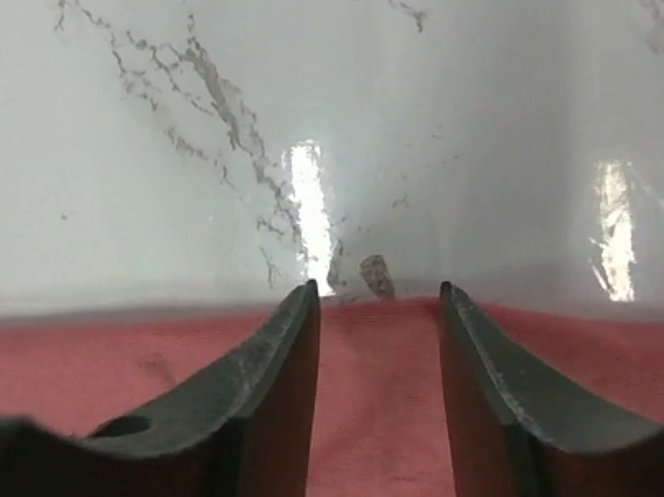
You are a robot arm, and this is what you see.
How far from the camera would you say the spot at (x=523, y=418) is?
Answer: The spot at (x=523, y=418) lies at roughly 7.5cm from the camera.
How far does the spot at (x=467, y=150) lie from the point of view of this shot?
Answer: In camera coordinates, the spot at (x=467, y=150) has a depth of 14.3cm.
Looking at this photo, would you say the spot at (x=251, y=425) is nearer to the camera than the spot at (x=453, y=239)?
Answer: yes
How far does the camera sit from the spot at (x=149, y=267)?
Answer: The range from the camera to the spot at (x=149, y=267) is 17.6cm.
Range to the spot at (x=501, y=94)?
Answer: Looking through the camera, the spot at (x=501, y=94) is about 13.8cm away.
